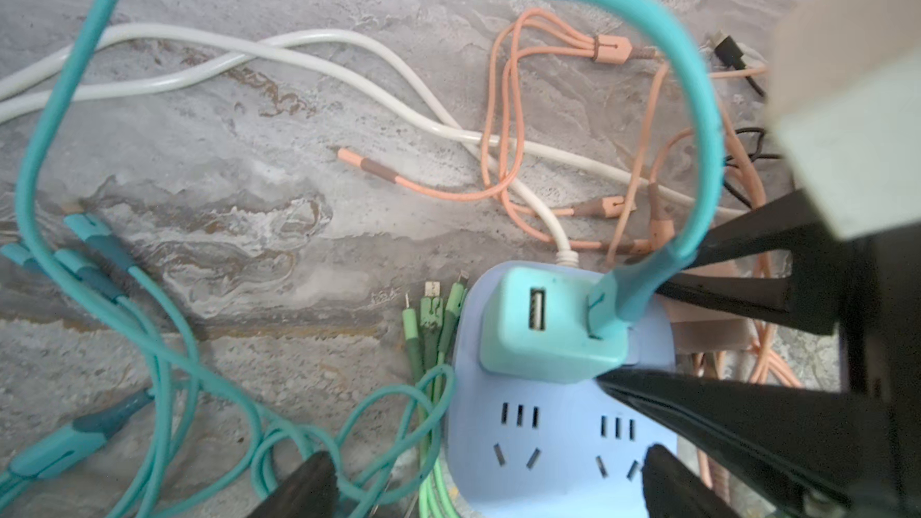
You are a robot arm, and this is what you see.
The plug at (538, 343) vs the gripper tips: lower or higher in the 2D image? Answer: Higher.
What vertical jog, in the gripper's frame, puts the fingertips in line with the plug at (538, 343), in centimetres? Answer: Up by 2.4 cm.
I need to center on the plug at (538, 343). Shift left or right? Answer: Right.
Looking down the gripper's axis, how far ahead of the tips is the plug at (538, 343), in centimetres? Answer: 1.9 cm.
